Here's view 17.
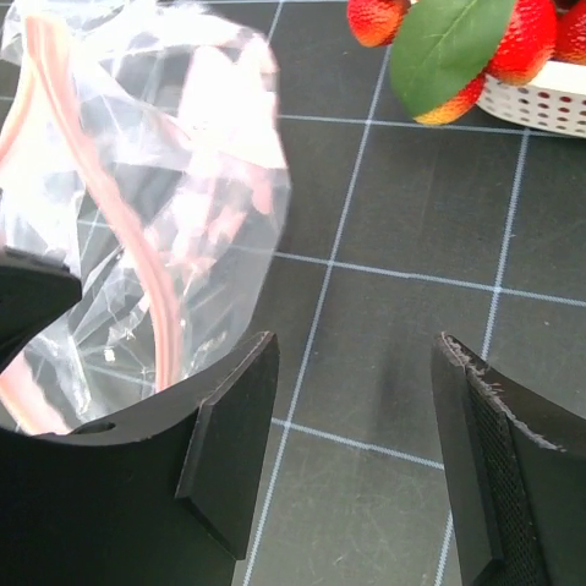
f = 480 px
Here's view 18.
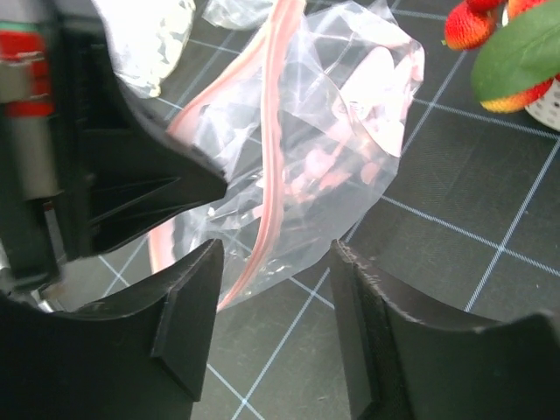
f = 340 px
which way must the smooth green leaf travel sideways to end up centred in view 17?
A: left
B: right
A
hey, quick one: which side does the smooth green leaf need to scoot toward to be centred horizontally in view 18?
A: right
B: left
B
